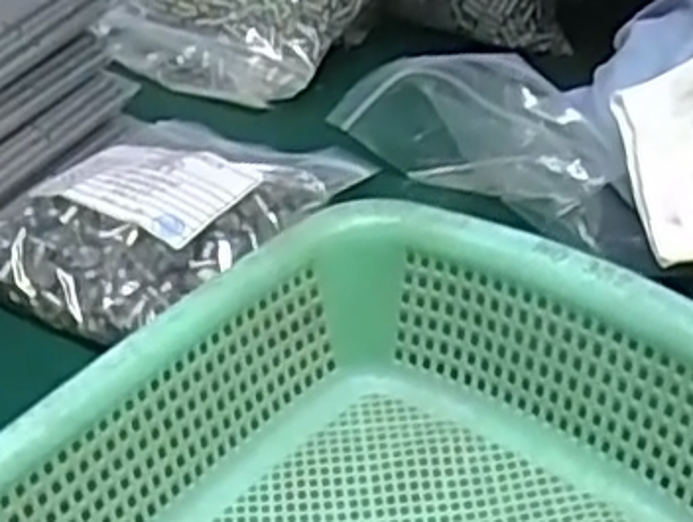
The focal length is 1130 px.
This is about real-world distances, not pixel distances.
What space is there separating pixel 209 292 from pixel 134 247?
0.405ft

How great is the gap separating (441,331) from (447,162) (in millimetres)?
179

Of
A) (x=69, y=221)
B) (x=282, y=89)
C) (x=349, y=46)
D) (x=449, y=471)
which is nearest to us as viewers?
(x=449, y=471)

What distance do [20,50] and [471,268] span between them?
269 millimetres

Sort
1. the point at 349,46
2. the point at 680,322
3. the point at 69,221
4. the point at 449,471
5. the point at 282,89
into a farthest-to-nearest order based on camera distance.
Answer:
the point at 349,46 → the point at 282,89 → the point at 69,221 → the point at 449,471 → the point at 680,322

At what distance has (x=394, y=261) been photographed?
1.456 ft

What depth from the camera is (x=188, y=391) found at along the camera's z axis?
1.333ft

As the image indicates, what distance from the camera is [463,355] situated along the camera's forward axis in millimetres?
449

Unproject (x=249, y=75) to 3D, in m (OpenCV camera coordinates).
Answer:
(-0.058, -0.110, 0.674)

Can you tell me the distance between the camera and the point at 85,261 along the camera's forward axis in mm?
516

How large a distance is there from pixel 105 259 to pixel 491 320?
0.186 m

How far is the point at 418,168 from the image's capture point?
2.027 ft

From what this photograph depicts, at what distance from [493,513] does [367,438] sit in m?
0.057

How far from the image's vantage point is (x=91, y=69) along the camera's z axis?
0.608 m

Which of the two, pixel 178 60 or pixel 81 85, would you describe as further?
pixel 178 60

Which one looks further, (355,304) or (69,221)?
(69,221)

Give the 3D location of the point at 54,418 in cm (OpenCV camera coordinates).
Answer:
(-9.6, 5.2, 36.4)

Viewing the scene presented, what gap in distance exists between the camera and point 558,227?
547 millimetres

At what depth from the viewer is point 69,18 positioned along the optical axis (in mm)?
581

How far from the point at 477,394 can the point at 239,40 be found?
12.55 inches

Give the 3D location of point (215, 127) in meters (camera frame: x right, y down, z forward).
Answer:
(-0.078, -0.079, 0.670)

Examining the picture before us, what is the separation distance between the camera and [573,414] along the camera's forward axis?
0.427 metres
